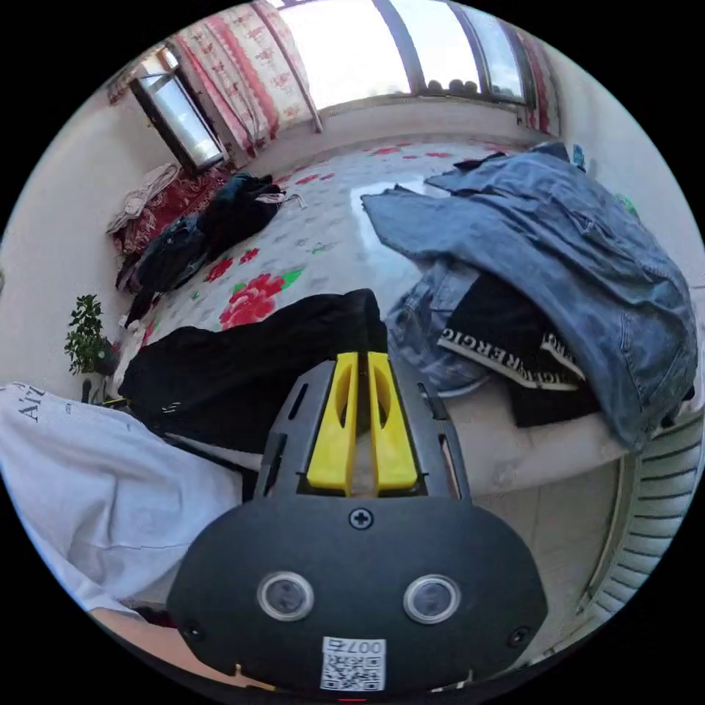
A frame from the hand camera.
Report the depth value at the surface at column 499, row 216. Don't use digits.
thirty centimetres
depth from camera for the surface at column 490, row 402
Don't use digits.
twenty-five centimetres
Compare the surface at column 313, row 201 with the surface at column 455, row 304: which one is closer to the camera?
the surface at column 455, row 304
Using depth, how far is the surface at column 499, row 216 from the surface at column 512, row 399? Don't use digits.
thirty-seven centimetres
